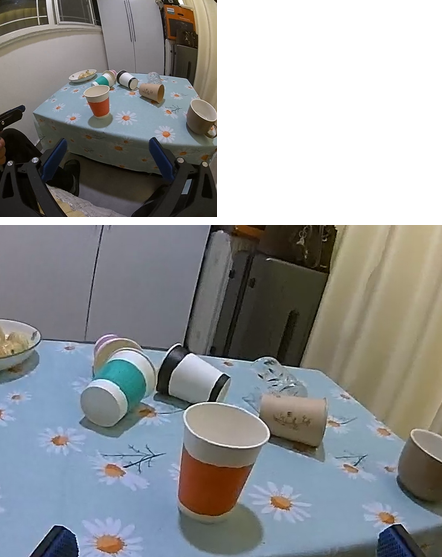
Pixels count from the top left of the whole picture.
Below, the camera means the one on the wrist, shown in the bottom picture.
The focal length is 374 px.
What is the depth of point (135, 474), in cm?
37.0
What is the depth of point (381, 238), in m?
1.203
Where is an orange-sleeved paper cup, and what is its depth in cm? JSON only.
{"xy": [220, 466], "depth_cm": 29.5}
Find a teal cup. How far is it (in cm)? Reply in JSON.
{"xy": [117, 391], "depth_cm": 41.0}
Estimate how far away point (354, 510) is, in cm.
40.5
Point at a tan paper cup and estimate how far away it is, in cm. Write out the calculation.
Position in the image: (295, 416)
Edge pixels: (290, 441), (295, 395)
Size in pixels = √((295 - 290)² + (441 - 395)²) = 46 px
Actual size ≈ 6.1 cm
Depth = focal length × actual size / size in pixels = 374 × 6.1 / 46 = 49.6 cm
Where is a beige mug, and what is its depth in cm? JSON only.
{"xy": [436, 464], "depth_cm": 42.1}
